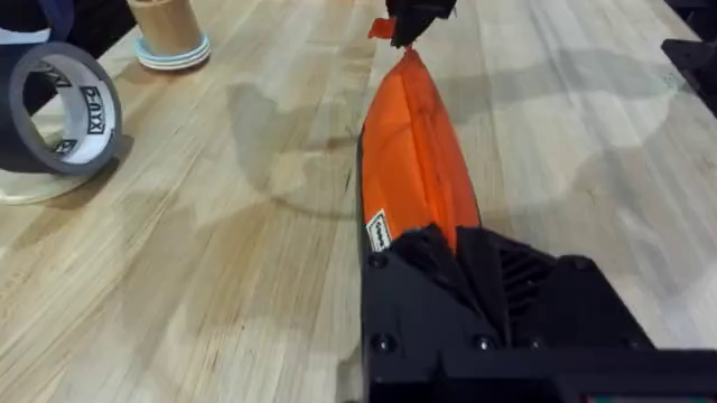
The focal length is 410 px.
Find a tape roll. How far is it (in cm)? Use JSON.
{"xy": [73, 157], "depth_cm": 31.9}
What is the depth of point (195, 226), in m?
0.312
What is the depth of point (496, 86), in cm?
46.7
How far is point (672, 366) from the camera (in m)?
0.089
